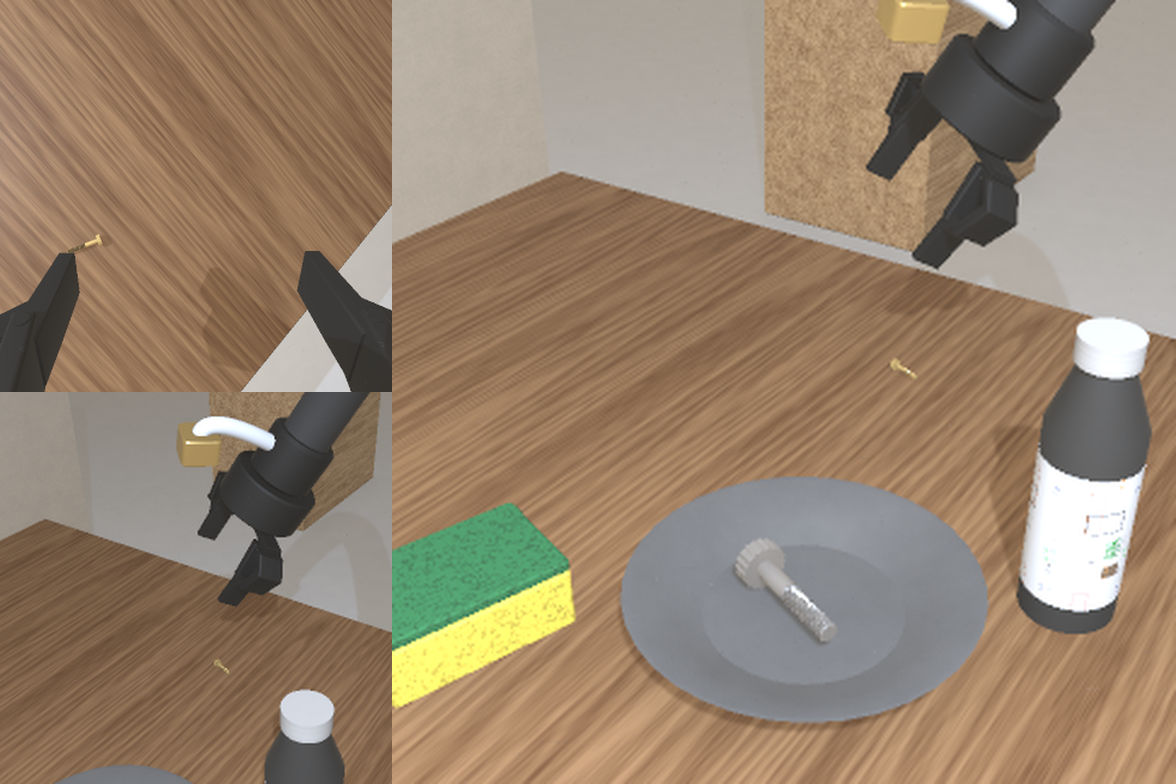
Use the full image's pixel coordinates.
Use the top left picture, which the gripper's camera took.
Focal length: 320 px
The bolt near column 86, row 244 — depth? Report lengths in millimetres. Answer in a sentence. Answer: The z-distance from the camera to the bolt near column 86, row 244 is 201 millimetres.
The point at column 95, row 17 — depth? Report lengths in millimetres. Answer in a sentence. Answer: The z-distance from the camera to the point at column 95, row 17 is 220 millimetres.
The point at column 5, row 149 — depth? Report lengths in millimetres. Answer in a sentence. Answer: The z-distance from the camera to the point at column 5, row 149 is 194 millimetres.
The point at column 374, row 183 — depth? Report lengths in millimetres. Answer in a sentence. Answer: The z-distance from the camera to the point at column 374, row 183 is 290 millimetres.
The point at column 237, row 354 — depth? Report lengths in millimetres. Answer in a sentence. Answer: The z-distance from the camera to the point at column 237, row 354 is 235 millimetres.
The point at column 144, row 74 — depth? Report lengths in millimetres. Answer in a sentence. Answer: The z-distance from the camera to the point at column 144, row 74 is 229 millimetres.
